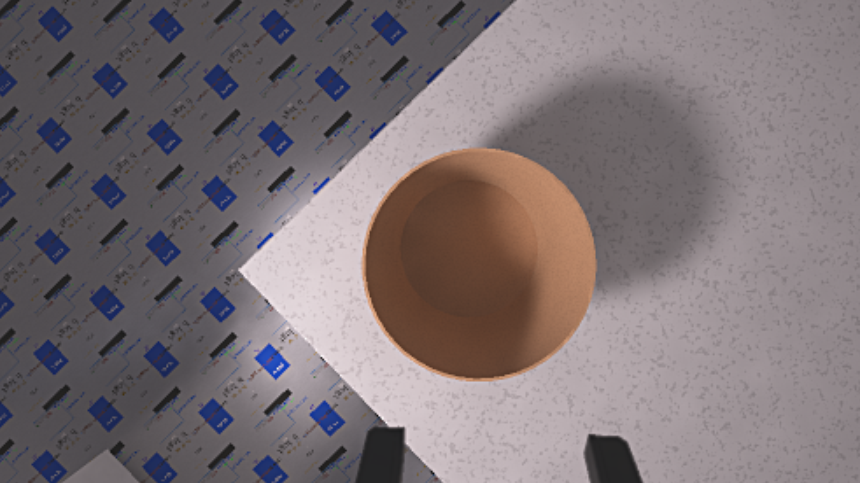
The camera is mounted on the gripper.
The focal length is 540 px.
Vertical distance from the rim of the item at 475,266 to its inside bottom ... 5.6 inches
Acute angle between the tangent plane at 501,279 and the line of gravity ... 90 degrees
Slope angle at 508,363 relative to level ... 86 degrees
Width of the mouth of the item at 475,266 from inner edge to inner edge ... 7.0 inches
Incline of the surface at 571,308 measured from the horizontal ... 86 degrees
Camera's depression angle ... 86 degrees
